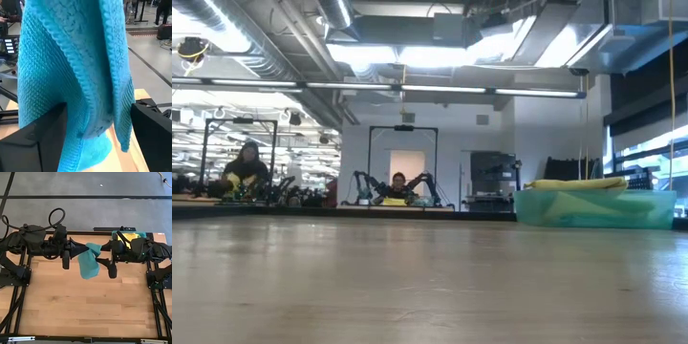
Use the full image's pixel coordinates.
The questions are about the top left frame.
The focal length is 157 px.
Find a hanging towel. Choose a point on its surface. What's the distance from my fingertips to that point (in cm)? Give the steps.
Where the fingertips would meet: at (100, 112), depth ≈ 10.9 cm
Hanging towel: at (77, 71), depth ≈ 8.4 cm
Ahead = object depth - fingertip depth = 8.4 - 10.9 = -2.5 cm
Right of the fingertips ≈ -1.5 cm
Down from the fingertips ≈ -2.6 cm
Straight-line distance = √(ahead² + right² + down²) = √((-2.5)² + (-1.5)² + (-2.6)²) = 3.9 cm
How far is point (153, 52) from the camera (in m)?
3.606
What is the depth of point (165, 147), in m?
0.069
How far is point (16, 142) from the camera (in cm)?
5.8
